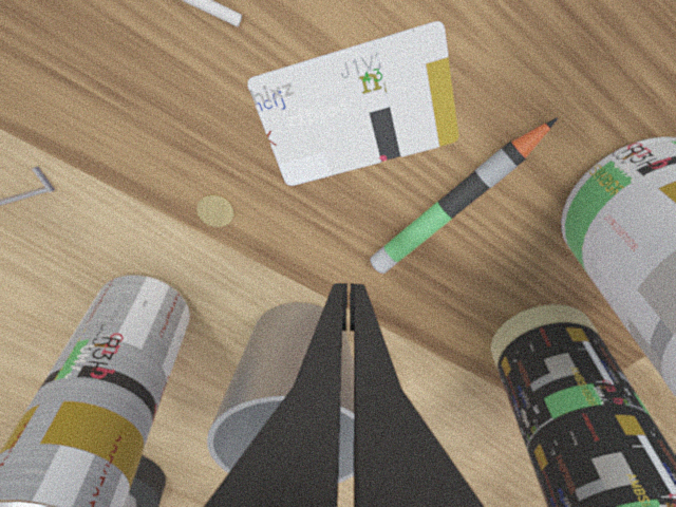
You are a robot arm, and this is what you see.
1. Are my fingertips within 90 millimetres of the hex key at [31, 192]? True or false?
false
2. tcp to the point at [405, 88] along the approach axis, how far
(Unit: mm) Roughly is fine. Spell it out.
ninety-one millimetres
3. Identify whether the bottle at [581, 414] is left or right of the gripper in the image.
right
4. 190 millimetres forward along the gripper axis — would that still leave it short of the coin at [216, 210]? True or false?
false
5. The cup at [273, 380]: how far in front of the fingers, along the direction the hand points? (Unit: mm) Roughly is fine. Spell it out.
twenty-two millimetres
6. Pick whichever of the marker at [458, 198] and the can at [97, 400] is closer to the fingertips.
the marker
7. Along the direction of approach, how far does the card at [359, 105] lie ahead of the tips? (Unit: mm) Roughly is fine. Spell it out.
ninety millimetres
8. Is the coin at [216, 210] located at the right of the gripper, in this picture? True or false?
false
